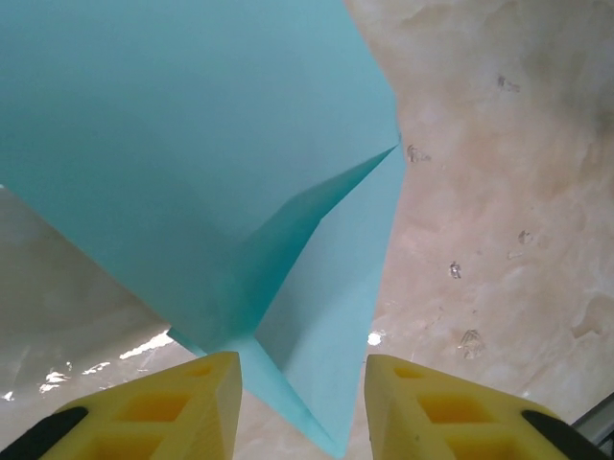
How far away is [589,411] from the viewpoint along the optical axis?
25.5cm

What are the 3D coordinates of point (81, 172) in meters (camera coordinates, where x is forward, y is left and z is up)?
(0.090, 0.053, 0.015)

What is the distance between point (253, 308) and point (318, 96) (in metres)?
0.07

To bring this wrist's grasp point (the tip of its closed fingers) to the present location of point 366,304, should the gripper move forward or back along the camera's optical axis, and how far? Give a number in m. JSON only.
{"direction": "forward", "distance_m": 0.045}

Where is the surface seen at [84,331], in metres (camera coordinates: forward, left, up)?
(0.102, 0.059, -0.027)

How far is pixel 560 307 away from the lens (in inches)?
8.17

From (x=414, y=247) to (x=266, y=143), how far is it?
0.244 feet

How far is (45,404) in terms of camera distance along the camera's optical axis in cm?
10.1

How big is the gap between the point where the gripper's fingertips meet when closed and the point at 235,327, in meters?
0.03

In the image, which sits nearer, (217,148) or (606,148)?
(217,148)

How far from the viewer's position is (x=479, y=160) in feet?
0.51

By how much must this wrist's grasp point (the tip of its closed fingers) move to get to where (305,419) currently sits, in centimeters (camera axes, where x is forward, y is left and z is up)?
(4.8, -0.1, -3.6)

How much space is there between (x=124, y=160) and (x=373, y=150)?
0.08 meters

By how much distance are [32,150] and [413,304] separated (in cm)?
13.8

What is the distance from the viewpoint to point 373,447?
0.09 meters

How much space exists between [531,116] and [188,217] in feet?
0.50

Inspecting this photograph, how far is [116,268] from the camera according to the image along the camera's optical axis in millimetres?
100

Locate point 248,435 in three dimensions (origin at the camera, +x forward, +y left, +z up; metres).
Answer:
(0.133, 0.018, -0.072)

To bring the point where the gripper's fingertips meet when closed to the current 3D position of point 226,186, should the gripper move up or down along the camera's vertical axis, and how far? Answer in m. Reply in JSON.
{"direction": "up", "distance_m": 0.048}

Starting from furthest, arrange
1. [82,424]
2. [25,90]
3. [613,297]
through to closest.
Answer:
[613,297], [25,90], [82,424]

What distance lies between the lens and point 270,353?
123 millimetres

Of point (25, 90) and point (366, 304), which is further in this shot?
point (366, 304)

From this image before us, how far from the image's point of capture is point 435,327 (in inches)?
6.46

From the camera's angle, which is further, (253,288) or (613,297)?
(613,297)

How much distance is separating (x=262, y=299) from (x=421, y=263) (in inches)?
2.74

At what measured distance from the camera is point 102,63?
8.9 cm

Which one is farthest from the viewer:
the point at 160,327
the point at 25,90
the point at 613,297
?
the point at 613,297
